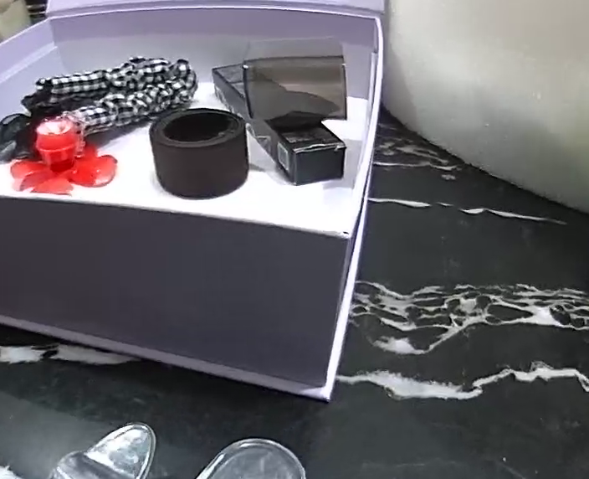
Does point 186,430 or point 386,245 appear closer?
point 186,430

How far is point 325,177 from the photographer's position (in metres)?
0.233

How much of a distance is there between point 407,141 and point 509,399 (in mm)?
167

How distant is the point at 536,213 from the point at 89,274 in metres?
0.208

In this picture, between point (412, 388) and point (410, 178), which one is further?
point (410, 178)

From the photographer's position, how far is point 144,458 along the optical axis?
0.126 m

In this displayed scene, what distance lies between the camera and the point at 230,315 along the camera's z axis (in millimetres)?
137

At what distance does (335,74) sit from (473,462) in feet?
0.510

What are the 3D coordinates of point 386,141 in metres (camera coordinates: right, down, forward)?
(0.052, -0.055, 0.281)

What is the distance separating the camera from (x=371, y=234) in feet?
0.702

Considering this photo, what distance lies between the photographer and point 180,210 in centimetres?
11.9

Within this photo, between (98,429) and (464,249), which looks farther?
(464,249)

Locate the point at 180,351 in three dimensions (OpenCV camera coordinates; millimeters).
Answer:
(-34, 34, 151)

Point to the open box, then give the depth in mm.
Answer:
[91,277], 139 mm

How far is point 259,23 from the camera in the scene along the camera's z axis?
30.0cm

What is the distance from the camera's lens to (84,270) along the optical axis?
0.138m

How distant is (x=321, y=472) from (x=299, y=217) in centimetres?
11.0

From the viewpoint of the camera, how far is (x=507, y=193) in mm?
250
